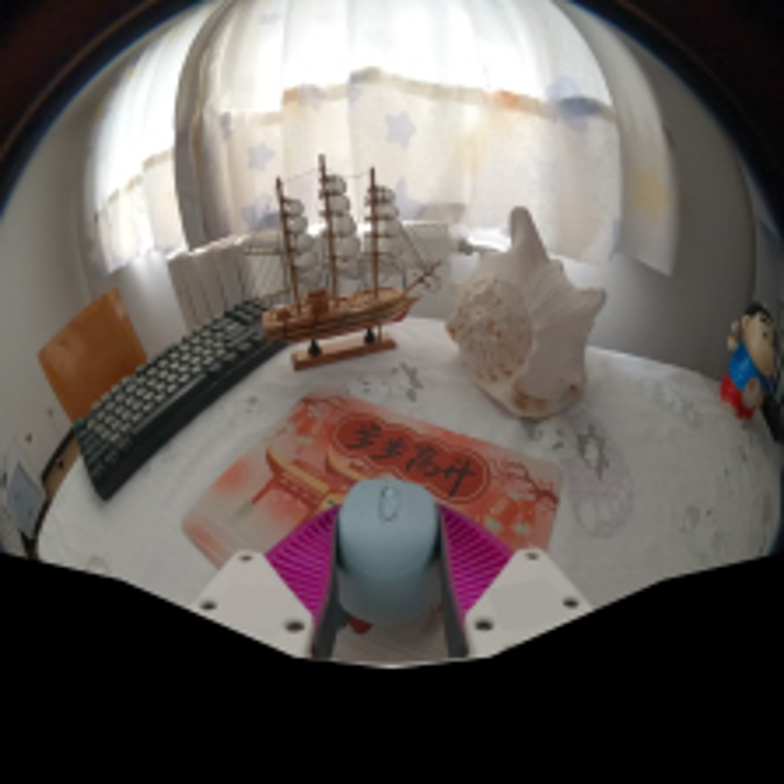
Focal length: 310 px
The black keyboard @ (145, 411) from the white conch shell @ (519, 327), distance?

39.1 centimetres

